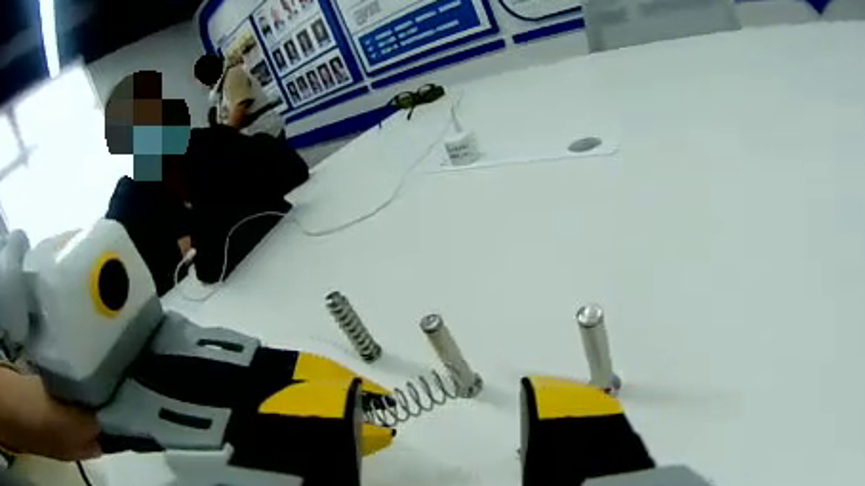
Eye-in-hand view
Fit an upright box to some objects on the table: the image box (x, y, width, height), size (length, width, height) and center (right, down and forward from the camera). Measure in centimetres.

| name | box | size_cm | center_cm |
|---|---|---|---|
| silver metal pin | [419, 314, 65, 84] | [1.3, 0.7, 5.7] | [1.2, 6.4, 21.2] |

